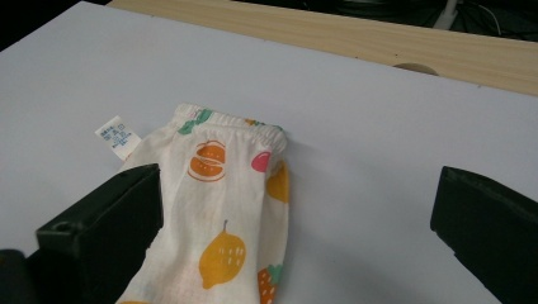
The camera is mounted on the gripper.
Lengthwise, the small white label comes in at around 1.2in.
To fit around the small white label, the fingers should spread 0.7in.
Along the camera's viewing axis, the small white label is 8.4in out.
